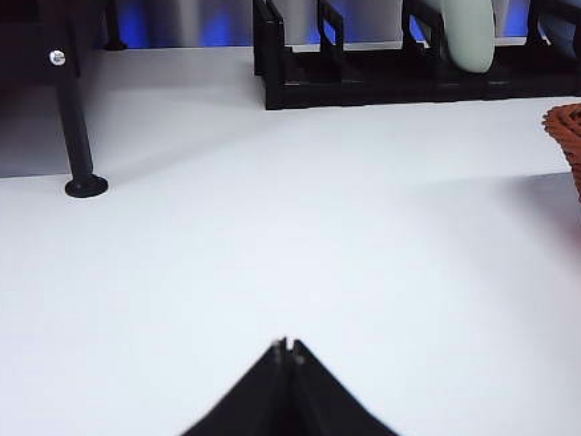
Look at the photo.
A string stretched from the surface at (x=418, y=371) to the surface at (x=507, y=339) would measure 5.3 cm.
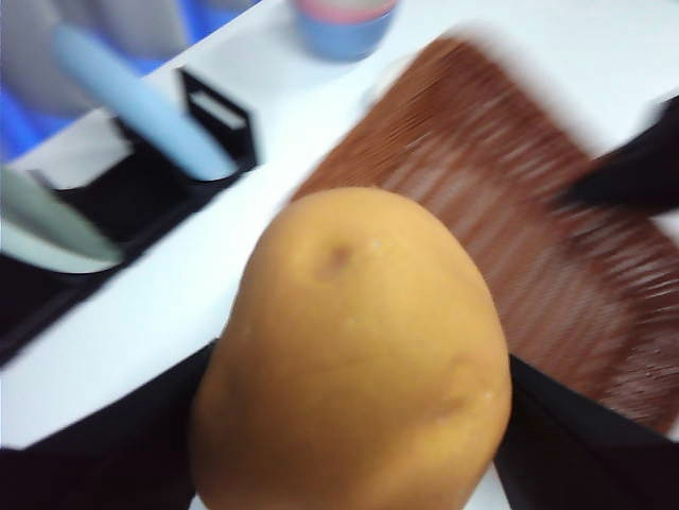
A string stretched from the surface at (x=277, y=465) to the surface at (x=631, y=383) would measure 37.1 cm.
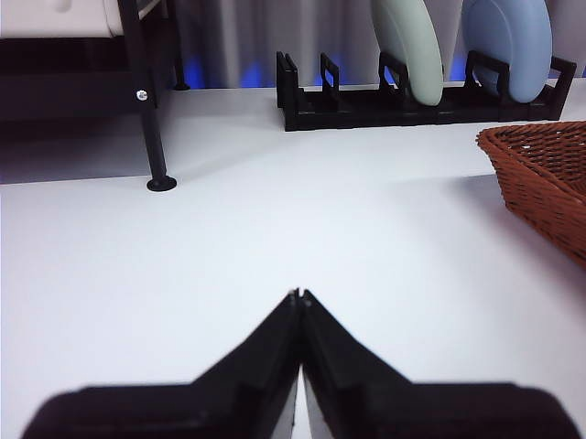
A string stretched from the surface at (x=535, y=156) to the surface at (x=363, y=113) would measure 23.0 cm.
